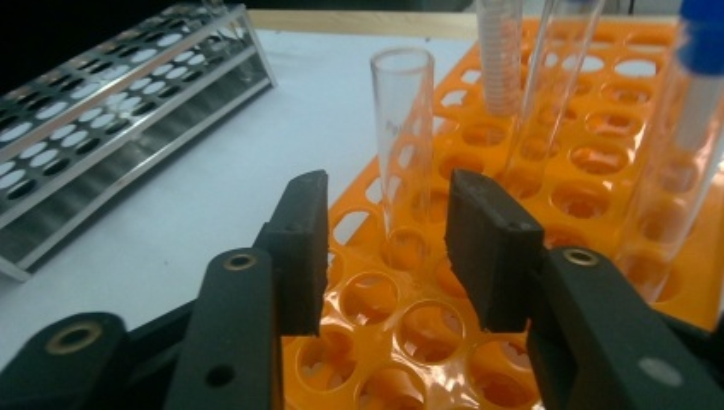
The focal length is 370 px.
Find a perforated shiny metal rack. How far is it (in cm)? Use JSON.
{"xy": [96, 120], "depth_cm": 27.1}
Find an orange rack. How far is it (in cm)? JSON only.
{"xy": [403, 354], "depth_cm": 10.7}
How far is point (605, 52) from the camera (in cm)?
18.6
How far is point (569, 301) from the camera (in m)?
0.062
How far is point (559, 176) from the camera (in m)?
0.138
